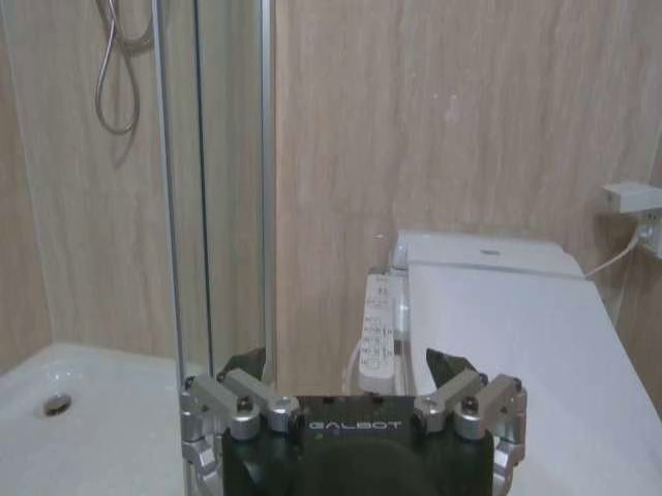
[INFO] distance from the spot at x=573, y=314 to the lid at x=517, y=340 (cm): 13.3
[INFO] depth gap the spot at x=215, y=68 vs the spot at x=573, y=314 (cm): 30.3
[INFO] the spot at x=237, y=225 to the spot at x=162, y=314 straight line (cm): 41.0
[INFO] the spot at x=462, y=299 distance from the spot at x=215, y=68 (cm): 79.4
[INFO] nearer item, the spot at x=483, y=206 vs the lid at x=517, y=340: lid at x=517, y=340
